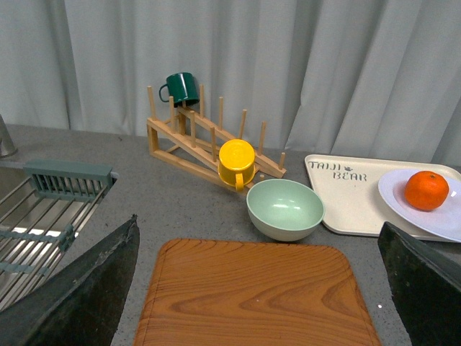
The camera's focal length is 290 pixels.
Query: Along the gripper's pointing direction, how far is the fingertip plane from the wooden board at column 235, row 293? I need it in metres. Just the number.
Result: 0.185
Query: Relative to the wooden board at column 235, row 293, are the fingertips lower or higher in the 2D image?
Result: higher
